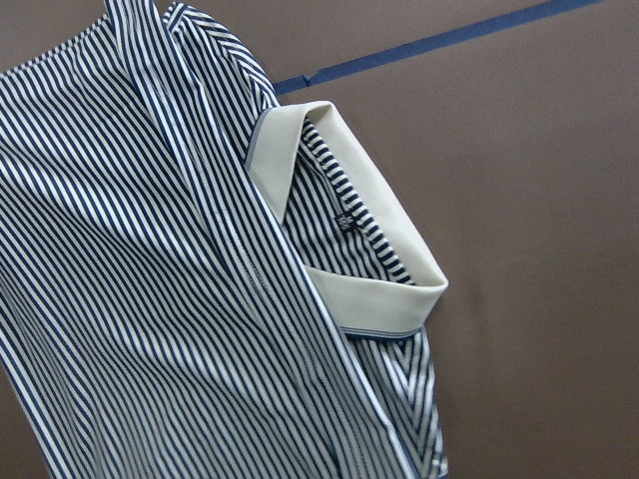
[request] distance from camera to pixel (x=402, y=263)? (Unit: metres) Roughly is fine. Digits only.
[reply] 0.31
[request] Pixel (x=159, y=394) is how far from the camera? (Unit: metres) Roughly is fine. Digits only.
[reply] 0.35
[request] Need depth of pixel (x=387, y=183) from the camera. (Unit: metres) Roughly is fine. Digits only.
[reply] 0.32
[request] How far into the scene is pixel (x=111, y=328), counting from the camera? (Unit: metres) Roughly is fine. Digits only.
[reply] 0.35
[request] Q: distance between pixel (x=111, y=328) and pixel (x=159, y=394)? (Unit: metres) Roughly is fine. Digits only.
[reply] 0.06
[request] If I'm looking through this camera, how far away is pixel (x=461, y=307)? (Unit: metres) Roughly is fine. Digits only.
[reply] 0.31
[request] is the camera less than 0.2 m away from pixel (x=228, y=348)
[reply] No
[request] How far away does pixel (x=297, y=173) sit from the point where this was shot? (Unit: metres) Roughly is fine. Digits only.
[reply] 0.32
